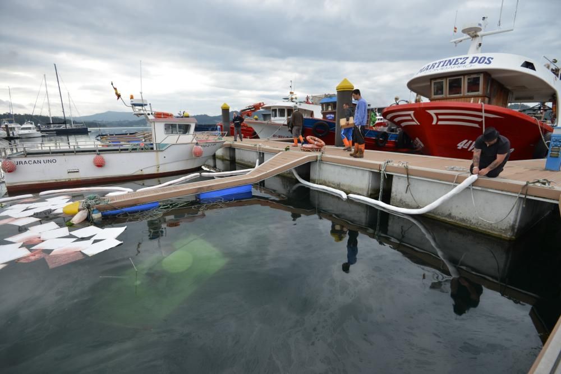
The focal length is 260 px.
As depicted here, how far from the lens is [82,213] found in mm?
6109

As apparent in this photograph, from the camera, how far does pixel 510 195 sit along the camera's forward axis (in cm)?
504

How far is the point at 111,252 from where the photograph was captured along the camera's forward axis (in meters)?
4.79

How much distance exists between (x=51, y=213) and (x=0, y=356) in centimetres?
504

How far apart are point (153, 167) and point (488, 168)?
11.9 metres

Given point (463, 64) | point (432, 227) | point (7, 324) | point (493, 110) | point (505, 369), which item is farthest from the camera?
point (463, 64)

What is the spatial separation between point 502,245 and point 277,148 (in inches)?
345

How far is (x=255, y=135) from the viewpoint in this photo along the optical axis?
2291 centimetres

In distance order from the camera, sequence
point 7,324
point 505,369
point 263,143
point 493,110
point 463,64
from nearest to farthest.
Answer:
1. point 505,369
2. point 7,324
3. point 493,110
4. point 463,64
5. point 263,143

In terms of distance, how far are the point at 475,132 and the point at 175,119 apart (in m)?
12.0

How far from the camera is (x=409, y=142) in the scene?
46.8 feet

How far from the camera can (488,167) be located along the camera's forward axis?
5.16 meters

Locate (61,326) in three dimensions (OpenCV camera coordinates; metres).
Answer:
(-2.55, 1.62, 3.08)

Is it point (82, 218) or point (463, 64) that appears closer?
point (82, 218)

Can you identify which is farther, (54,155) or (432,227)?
(54,155)

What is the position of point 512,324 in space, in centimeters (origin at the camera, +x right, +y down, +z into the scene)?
(278, 165, 317)

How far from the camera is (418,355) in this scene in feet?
8.90

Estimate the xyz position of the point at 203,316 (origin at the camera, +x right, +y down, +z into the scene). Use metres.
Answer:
(-0.94, 1.59, 3.25)

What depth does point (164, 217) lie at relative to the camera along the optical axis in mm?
6527

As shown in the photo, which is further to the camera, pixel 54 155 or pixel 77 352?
pixel 54 155

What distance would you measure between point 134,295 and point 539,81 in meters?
13.7

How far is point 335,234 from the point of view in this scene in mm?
5730

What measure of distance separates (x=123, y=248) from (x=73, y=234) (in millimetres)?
1426
